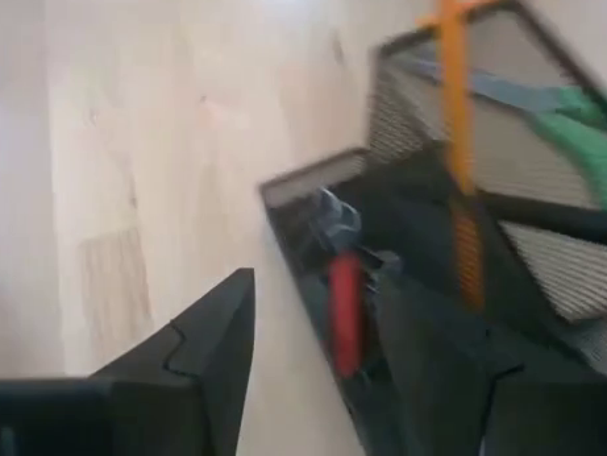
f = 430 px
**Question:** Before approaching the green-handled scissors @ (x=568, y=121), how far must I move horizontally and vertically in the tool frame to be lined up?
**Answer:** 5.5 inches to the right; 1.0 inches up

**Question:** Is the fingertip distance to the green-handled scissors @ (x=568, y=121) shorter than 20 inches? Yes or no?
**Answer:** Yes

